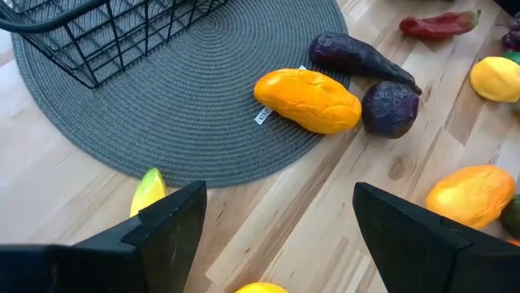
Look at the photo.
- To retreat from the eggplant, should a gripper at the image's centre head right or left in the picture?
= left
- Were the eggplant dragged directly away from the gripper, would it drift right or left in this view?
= right
